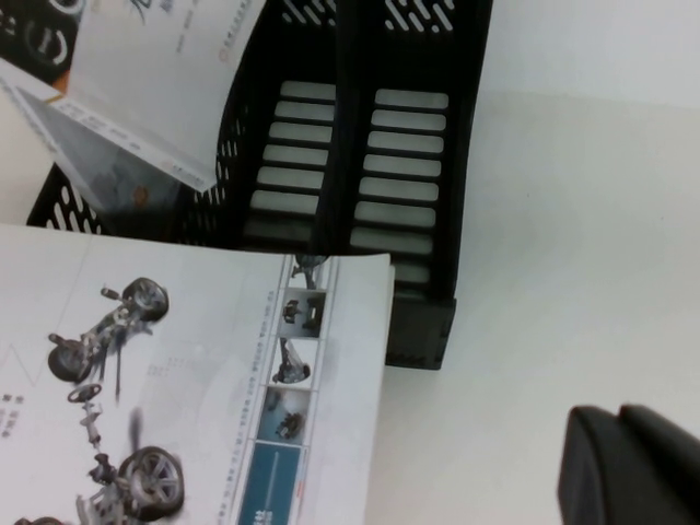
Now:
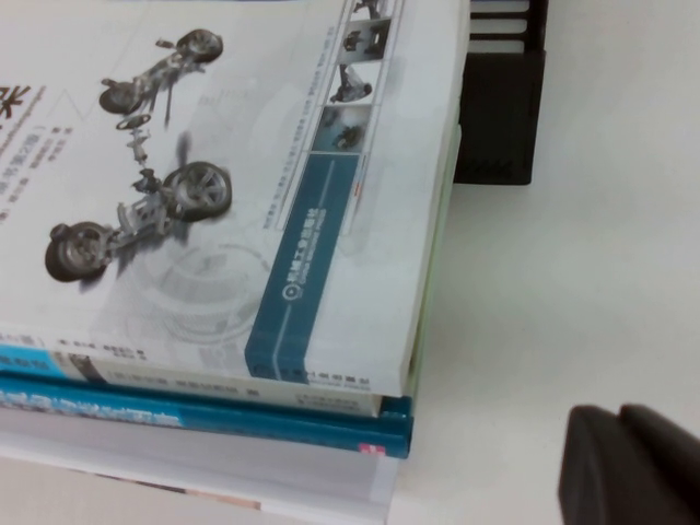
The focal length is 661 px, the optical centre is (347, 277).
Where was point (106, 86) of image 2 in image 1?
[54, 344]
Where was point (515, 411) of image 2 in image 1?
out of view
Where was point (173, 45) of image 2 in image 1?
[118, 296]
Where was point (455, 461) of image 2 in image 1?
out of view
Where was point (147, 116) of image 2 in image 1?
[97, 386]
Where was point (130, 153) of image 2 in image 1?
[84, 433]
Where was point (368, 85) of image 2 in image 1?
[306, 367]
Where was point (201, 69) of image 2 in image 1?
[148, 329]
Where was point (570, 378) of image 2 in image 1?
out of view
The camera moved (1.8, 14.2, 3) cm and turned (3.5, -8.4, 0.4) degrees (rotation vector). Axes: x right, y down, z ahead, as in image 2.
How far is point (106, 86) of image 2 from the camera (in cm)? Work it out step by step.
In image 1: (54, 344)
Lens distortion: small
With the camera's turn undone = (54, 344) rotated by (-3.5, 8.4, -0.4) degrees = (162, 382)
Disparity in y = 382 - 86 = 296 px
Pixels from centre = 382 - 277 = 105 px
Depth = (focal length × move down - pixels from centre × move ahead) / disparity = (661 × 14.2 - 105 × 3) / 296 = (9386.2 - 315) / 296 = 9071.2 / 296 = 30.6 cm
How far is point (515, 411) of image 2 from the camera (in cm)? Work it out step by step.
In image 1: out of view, so can't triangulate
Estimated depth ≈ 32.0 cm
